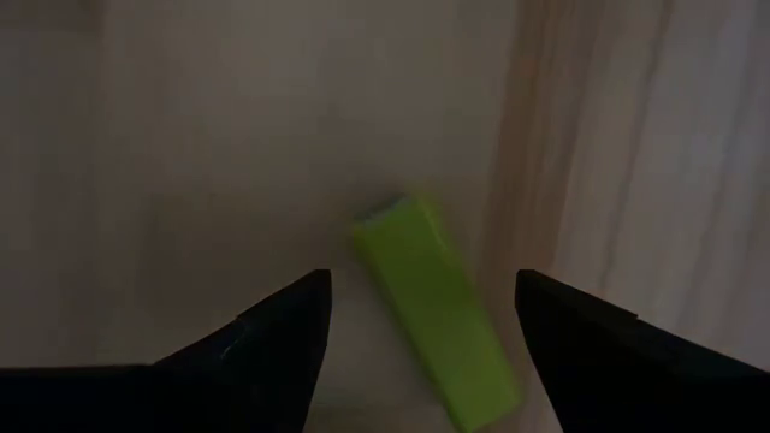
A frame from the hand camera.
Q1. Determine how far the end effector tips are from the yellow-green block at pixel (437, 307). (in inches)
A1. 0.3 in

